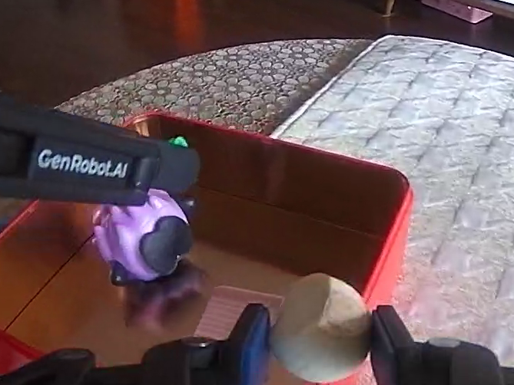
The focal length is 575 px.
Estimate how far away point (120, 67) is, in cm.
161.6
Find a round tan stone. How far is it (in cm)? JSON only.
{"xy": [322, 326], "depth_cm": 12.3}
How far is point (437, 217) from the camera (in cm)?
37.4
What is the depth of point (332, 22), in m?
1.84
